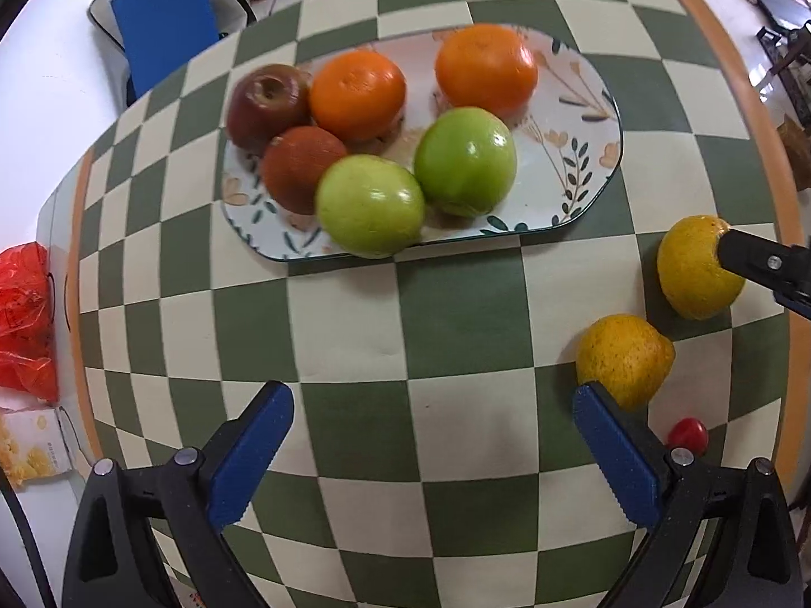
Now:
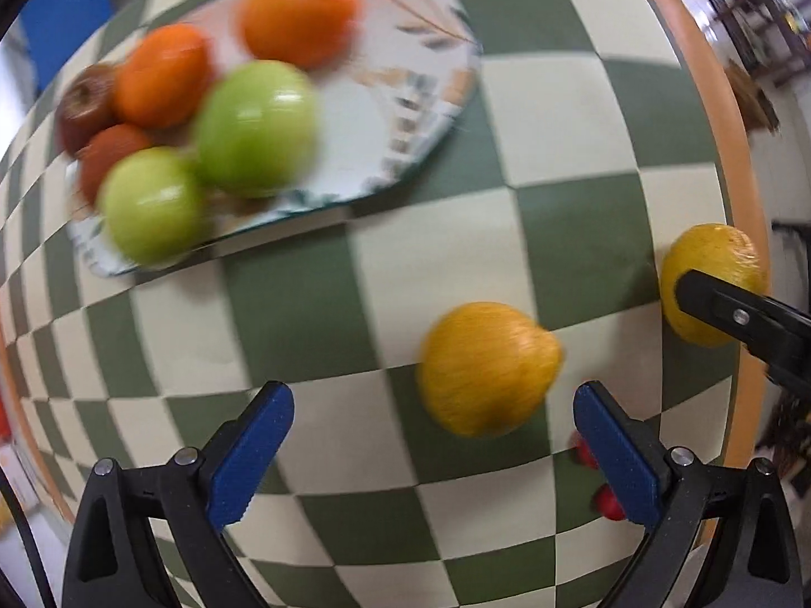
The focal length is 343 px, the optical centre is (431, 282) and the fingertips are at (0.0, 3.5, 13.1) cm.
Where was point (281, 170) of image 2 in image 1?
[494, 196]
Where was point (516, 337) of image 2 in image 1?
[647, 339]
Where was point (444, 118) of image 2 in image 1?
[604, 179]
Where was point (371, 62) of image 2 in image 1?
[542, 124]
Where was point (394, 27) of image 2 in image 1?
[556, 98]
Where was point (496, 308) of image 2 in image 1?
[632, 319]
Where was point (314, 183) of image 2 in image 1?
[501, 213]
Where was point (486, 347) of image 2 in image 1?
[630, 344]
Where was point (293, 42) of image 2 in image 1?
[491, 95]
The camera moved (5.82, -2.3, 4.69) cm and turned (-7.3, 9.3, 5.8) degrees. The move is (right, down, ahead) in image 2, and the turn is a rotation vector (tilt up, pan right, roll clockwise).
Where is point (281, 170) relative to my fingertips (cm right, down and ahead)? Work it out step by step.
Same point in image 1: (494, 196)
Lens distortion: too large to triangulate
Depth by eye ~ 12.2 cm
Right of the camera ~ -6.0 cm
Down from the camera ~ -4.5 cm
Offset = (right, down, depth) - fingertips = (-6.0, -4.5, 12.2) - (0.0, 3.5, 13.1) = (-6.0, -8.0, -0.9) cm
If I closed now, would that point be between the fingertips? no
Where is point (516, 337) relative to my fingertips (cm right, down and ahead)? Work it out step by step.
Same point in image 1: (647, 339)
Lens distortion: large, but it has little effect on this depth
With the camera's turn undone = (647, 339) rotated by (7.3, -9.3, -5.8) degrees = (576, 275)
Disparity in y = 275 - 337 = -62 px
Pixels from centre = 275 - 282 = -7 px
Depth = (focal length * move down - pixels from centre * move ahead) / disparity = (343 * (-2.3) - (-7) * 4.69) / (-62) = (-788.9 - (-32.83)) / (-62) = -756.07 / (-62) = 12.2 cm
Right of the camera = (x - centre x) * depth / focal length = (516 - 431) * 12.2 / 343 = 3.0 cm
Down from the camera = (y - centre y) * depth / focal length = (337 - 282) * 12.2 / 343 = 2.0 cm
Offset = (right, down, depth) - fingertips = (3.0, 2.0, 12.2) - (0.0, 3.5, 13.1) = (3.0, -1.5, -0.9) cm
If I closed now, would that point be between the fingertips? maybe
